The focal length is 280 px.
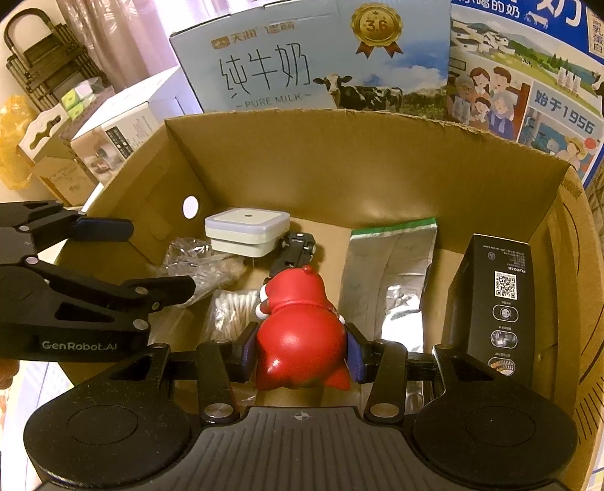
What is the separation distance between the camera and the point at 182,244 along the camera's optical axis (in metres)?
0.25

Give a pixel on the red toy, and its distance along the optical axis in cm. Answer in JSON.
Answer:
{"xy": [298, 340], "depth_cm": 11.0}

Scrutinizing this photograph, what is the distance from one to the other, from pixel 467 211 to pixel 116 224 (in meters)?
0.27

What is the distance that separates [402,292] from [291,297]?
73 millimetres

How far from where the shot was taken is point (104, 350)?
8.7 cm

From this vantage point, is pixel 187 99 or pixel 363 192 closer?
pixel 363 192

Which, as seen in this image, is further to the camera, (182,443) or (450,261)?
(450,261)

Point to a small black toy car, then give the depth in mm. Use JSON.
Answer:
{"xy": [296, 249], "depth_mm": 239}

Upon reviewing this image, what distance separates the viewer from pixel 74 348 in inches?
2.97

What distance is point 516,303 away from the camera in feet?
0.40

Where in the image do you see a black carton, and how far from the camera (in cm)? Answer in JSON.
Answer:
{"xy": [491, 298], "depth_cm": 12.8}

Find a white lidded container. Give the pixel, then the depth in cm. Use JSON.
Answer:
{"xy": [247, 230], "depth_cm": 22.2}

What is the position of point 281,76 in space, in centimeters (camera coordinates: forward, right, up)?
(23.7, -2.1, 18.2)

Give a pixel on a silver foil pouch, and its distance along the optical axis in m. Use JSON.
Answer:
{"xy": [389, 272], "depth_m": 0.184}

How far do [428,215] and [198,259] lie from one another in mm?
198

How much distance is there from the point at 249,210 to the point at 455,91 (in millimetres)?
279

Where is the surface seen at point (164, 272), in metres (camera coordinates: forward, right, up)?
(0.239, -0.127, -0.011)

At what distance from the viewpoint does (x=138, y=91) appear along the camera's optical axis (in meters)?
0.31

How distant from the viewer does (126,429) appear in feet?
0.14

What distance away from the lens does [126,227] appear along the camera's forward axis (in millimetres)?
194

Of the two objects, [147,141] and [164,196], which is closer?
[147,141]

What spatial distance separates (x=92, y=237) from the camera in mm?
168
